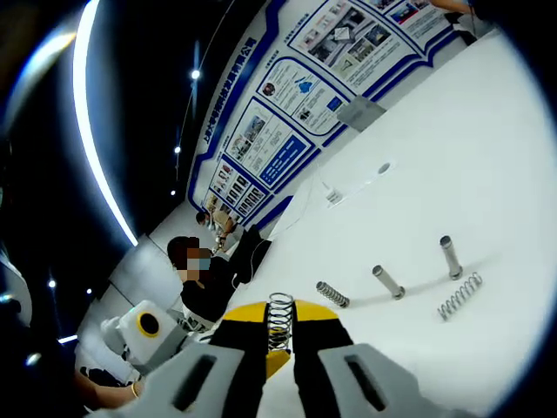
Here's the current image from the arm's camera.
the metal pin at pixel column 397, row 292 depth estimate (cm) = 16
